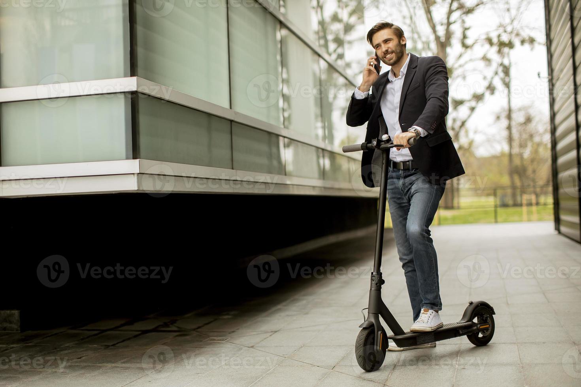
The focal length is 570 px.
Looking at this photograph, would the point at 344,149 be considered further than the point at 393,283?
No

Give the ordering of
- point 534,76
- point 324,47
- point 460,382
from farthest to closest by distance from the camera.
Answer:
point 534,76 > point 324,47 > point 460,382

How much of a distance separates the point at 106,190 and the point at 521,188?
2657 centimetres

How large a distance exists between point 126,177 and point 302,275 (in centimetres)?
521

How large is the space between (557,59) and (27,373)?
12.2 metres

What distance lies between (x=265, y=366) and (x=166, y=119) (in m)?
2.21

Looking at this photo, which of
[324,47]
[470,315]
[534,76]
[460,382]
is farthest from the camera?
[534,76]

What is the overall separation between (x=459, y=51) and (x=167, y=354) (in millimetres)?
21937

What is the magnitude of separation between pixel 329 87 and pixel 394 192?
7630mm

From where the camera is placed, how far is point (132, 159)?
14.0 ft

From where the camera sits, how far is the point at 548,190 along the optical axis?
27.4m

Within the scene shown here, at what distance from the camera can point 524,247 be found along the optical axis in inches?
448

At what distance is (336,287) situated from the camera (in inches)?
295

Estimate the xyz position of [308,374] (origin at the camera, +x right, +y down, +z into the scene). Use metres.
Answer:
(0.11, 1.11, 3.50)

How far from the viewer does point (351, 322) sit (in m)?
5.18

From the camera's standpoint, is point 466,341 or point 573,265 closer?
point 466,341

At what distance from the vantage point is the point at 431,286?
3498 mm

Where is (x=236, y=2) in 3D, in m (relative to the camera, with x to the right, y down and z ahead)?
(-0.63, -2.21, 6.58)

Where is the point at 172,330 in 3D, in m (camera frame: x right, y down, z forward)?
(-1.11, 1.29, 5.32)

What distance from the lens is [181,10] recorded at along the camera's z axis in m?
5.32

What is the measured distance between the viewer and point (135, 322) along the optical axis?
580 centimetres

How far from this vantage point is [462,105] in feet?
79.9
